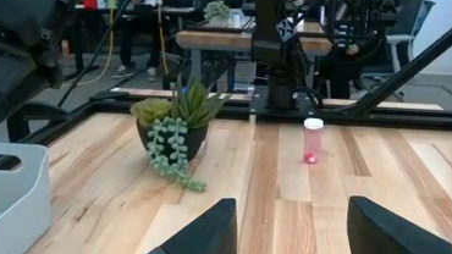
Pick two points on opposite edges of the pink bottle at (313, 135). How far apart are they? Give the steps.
True span ≈ 6.6 cm
Opposite edges: (312, 163), (314, 119)
Apparent span = √((314 - 312)² + (163 - 119)²) = 44 px
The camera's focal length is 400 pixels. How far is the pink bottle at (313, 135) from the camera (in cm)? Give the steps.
Distance = focal length · true span / apparent span = 400 · 6.6 / 44 = 60.0 cm
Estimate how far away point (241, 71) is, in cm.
296.4
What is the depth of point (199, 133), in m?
0.55
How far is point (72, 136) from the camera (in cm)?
65.0
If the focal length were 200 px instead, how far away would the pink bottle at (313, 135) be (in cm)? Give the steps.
Distance = focal length · true span / apparent span = 200 · 6.6 / 44 = 30.0 cm
